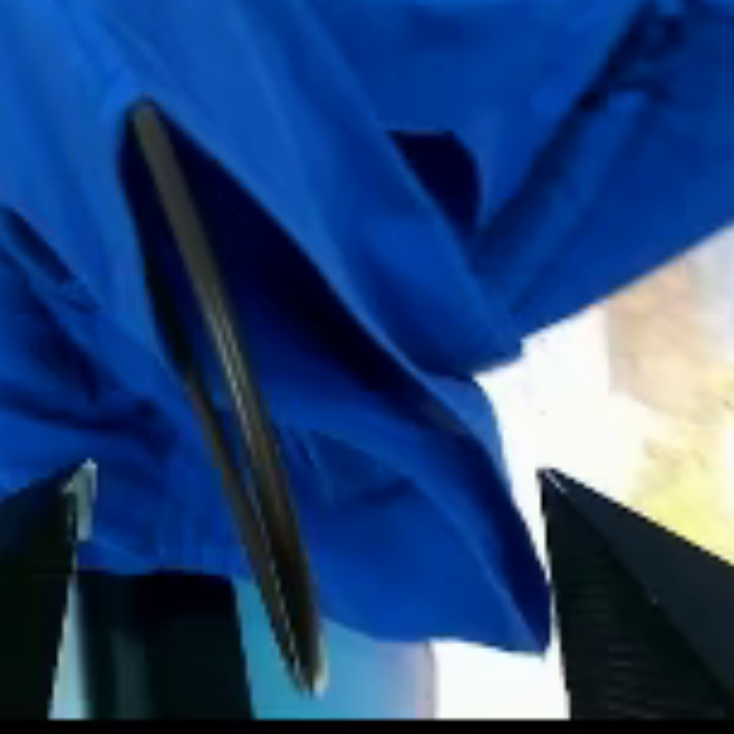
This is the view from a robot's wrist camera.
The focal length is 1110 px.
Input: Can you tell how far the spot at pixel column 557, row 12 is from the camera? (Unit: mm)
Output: I'd estimate 393mm.
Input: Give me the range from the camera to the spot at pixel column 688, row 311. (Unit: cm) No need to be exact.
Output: It's roughly 43cm from the lens.
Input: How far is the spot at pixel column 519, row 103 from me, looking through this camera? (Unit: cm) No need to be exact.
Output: The camera is 39cm from the spot at pixel column 519, row 103.
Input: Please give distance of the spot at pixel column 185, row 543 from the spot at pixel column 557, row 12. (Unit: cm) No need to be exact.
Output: roughly 24cm
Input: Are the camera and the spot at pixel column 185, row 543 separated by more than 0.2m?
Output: Yes.
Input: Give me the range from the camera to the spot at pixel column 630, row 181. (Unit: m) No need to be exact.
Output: The spot at pixel column 630, row 181 sits about 0.45m away.
